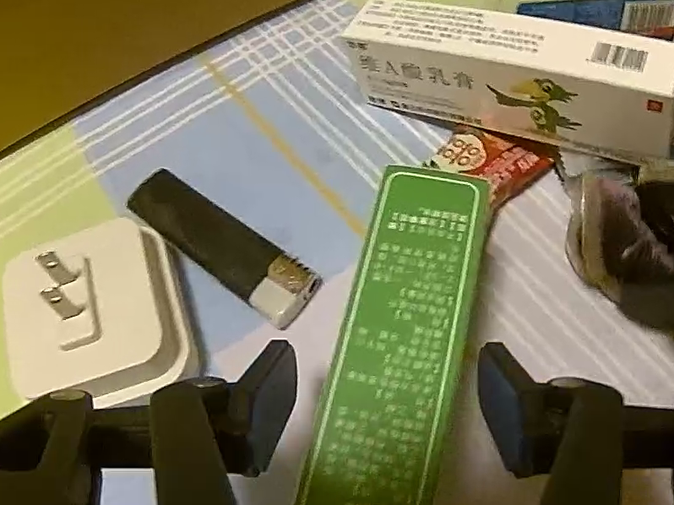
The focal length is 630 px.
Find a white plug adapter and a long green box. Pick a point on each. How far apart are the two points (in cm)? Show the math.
White plug adapter: pixel (95, 317), depth ≈ 18.0 cm
Long green box: pixel (399, 308), depth ≈ 15.1 cm
Gap across the image ≈ 9.5 cm
Depth gap = 18.0 − 15.1 = 2.9 cm
Total distance = √(gap across the image² + depth gap²) = √(9.5² + 2.9²) = 9.9 cm
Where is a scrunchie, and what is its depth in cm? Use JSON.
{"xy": [661, 241], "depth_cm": 18.7}
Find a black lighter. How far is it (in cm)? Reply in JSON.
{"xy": [222, 249], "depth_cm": 21.8}
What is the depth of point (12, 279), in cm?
18.7
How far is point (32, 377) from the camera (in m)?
0.17
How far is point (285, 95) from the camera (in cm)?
27.0
